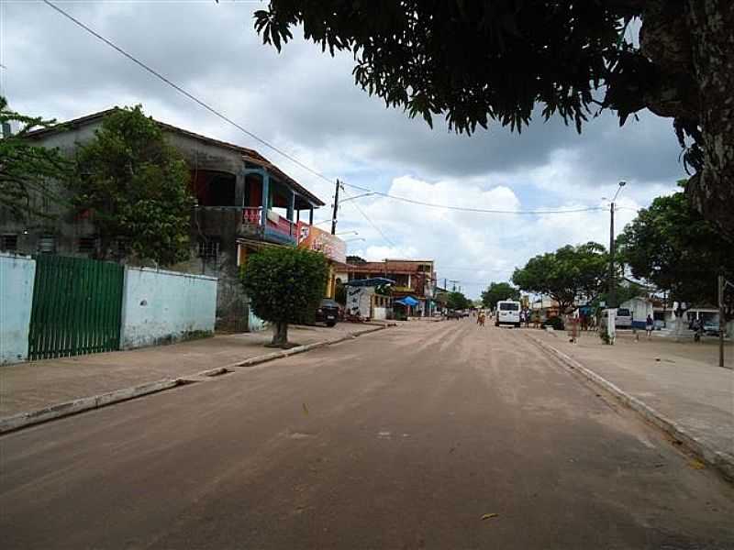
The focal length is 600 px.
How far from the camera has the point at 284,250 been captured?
18812 mm

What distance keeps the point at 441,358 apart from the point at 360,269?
157 ft

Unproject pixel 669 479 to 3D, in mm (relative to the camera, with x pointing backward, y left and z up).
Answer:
(-5801, -2902, -1968)

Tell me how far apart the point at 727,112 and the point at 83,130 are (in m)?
25.8

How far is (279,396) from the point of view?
32.4 ft

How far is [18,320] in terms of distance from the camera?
11812 mm

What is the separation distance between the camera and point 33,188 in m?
21.2

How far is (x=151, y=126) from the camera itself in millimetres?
21812

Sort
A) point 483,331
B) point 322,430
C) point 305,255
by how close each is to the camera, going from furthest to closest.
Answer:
point 483,331, point 305,255, point 322,430

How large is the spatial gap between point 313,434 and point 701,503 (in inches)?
155

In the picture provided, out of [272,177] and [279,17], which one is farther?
[272,177]

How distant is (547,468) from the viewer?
5.83 m

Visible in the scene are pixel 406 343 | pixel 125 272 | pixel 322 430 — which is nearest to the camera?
pixel 322 430

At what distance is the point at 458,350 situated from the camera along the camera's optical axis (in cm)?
2086

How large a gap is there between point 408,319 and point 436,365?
4532 centimetres

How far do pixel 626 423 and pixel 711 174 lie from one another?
6103mm

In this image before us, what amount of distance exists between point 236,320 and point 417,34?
66.7 ft

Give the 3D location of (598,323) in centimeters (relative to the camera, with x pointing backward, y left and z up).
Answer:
(-5019, -1924, -400)

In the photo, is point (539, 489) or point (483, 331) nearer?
point (539, 489)

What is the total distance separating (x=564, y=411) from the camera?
30.8 feet

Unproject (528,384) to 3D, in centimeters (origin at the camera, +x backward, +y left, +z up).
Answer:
(-1250, -335, -227)

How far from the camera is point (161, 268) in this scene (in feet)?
74.9
